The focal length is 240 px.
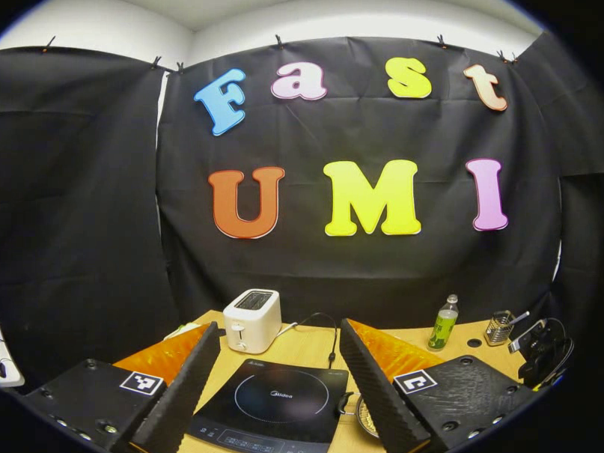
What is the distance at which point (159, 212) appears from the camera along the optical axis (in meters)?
0.921

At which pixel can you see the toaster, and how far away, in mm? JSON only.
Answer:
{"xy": [252, 320], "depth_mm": 555}

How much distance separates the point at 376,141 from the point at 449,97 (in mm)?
419

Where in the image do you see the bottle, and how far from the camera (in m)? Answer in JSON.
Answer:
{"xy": [444, 322], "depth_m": 0.498}

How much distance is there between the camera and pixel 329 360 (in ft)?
1.814

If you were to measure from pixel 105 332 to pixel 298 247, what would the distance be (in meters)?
0.856

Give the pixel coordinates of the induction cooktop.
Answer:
(272, 409)

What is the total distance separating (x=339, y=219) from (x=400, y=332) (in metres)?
0.478

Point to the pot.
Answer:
(365, 415)

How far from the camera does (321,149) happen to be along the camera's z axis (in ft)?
2.651

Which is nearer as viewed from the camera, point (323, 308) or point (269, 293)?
point (269, 293)

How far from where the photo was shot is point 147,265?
82.2 centimetres

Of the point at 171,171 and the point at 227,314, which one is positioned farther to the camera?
the point at 171,171

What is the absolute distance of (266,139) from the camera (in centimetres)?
84.5

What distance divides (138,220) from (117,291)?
13.32 inches

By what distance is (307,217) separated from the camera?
83.1 cm

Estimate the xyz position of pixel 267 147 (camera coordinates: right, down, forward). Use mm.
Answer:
(-126, -334, 846)

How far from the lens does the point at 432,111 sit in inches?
28.15

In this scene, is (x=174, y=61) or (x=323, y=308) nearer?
(x=323, y=308)

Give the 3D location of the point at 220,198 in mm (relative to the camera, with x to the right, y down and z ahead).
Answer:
(-312, -124, 875)

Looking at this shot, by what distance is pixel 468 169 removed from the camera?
2.280 feet
